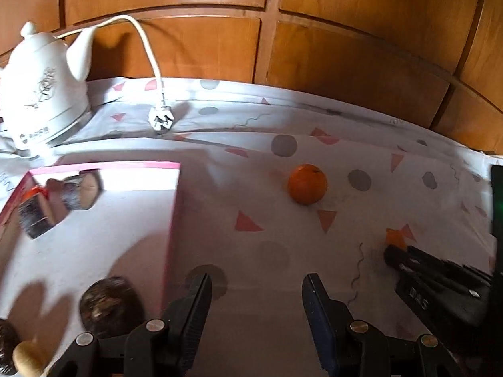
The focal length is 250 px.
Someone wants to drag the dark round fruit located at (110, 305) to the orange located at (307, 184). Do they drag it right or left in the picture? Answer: right
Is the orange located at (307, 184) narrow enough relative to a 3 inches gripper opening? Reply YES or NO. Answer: YES
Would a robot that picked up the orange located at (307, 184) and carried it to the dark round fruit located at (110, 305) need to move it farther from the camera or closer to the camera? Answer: closer
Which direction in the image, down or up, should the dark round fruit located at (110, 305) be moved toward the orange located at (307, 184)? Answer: up
